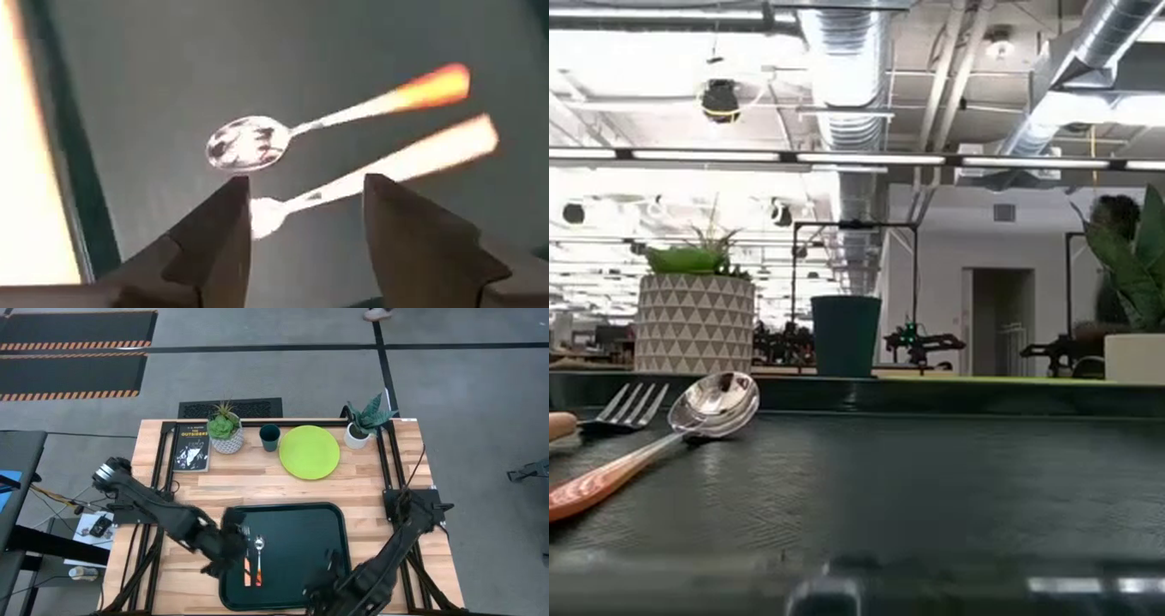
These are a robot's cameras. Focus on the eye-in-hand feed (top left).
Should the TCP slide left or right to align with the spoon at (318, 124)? right
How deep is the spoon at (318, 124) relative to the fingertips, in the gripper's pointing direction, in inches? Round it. 8 inches
